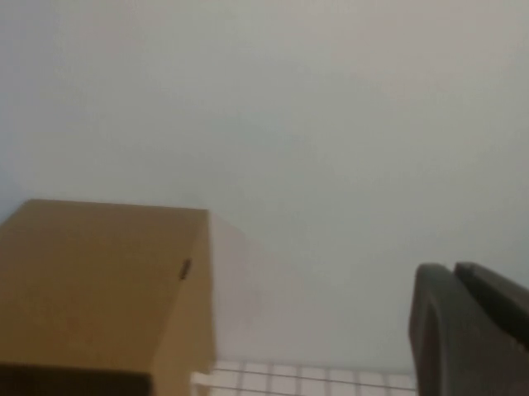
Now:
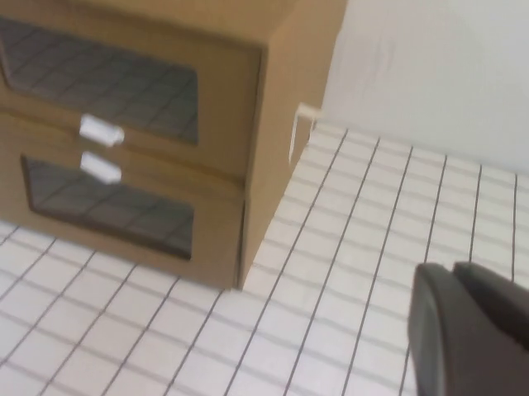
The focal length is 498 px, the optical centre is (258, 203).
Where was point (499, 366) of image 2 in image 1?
on the gripper
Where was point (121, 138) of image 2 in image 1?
out of view
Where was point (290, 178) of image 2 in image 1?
out of view
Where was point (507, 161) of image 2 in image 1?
[374, 365]
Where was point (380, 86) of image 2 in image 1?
[260, 324]
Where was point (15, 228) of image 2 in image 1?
out of view
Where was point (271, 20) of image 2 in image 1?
[154, 348]
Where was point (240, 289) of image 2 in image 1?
out of view
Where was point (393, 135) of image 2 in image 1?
[281, 360]
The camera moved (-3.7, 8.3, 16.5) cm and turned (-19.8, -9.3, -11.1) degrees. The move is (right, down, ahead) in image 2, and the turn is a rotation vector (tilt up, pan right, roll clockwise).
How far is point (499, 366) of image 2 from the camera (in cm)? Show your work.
Same point in image 1: it moves with the camera, so can't triangulate
Depth by eye ≈ 6.9 cm
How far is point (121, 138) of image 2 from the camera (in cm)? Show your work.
Same point in image 1: out of view, so can't triangulate
Depth by eye ≈ 43.3 cm
